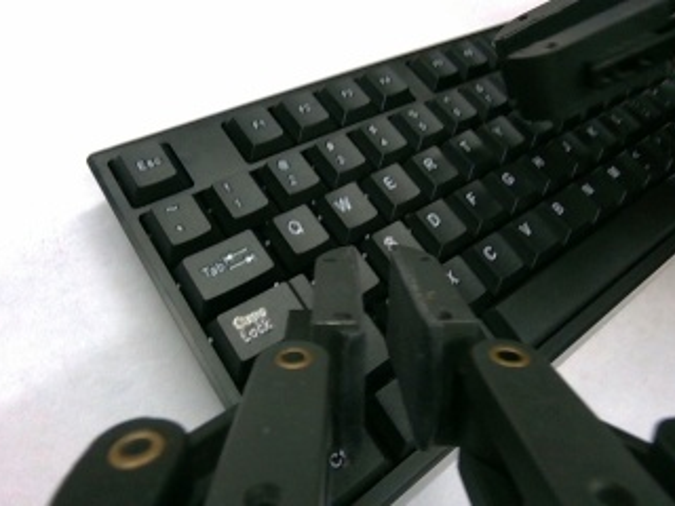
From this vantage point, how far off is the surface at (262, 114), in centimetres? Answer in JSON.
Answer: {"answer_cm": 15.5}
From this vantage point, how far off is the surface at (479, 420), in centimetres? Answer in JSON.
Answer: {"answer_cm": 6.6}
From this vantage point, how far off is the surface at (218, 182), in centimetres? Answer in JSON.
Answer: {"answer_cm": 13.9}
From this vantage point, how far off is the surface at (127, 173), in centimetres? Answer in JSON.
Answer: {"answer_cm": 13.4}
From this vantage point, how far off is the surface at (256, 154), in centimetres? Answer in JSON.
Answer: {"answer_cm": 14.9}
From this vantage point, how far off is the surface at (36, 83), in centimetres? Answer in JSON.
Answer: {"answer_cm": 17.1}
